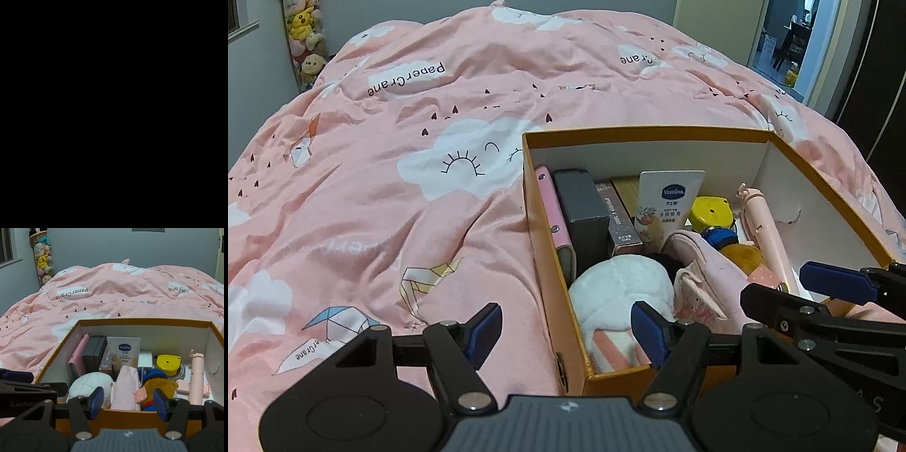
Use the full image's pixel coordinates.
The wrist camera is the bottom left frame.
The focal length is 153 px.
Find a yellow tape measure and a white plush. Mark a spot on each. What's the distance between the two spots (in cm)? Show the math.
Yellow tape measure: pixel (168, 364), depth: about 31.8 cm
White plush: pixel (88, 384), depth: about 23.1 cm
Offset in the image plane: about 14.9 cm
Depth offset = 31.8 - 23.1 = 8.7 cm
Total distance = sqrt(offset in the image plane^2 + depth offset^2) = sqrt(14.9^2 + 8.7^2) = 17.3 cm
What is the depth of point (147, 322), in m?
0.317
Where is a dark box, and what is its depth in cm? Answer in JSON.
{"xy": [90, 353], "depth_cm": 28.4}
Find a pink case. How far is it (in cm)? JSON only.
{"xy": [76, 361], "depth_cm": 27.6}
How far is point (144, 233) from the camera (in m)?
1.521
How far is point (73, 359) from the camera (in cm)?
27.0
